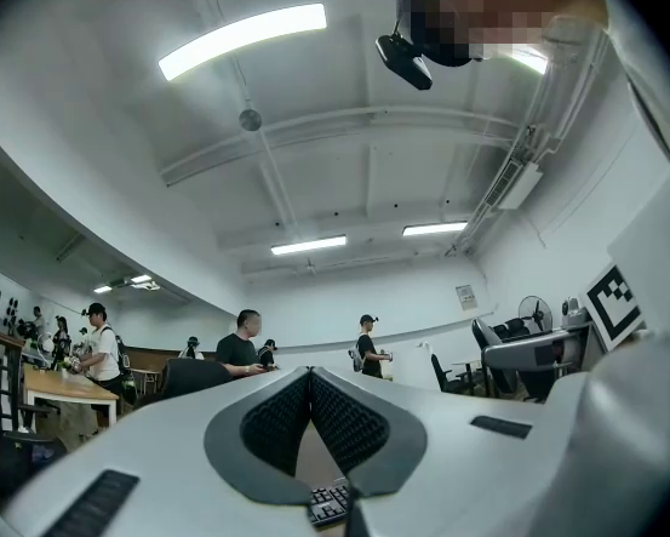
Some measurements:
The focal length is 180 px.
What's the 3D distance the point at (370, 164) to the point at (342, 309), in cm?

about 289.5 centimetres

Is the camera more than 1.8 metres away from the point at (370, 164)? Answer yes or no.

yes

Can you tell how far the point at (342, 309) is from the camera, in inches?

about 157.5 inches

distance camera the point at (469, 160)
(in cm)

about 254.3 centimetres

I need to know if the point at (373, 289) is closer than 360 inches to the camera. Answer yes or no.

yes

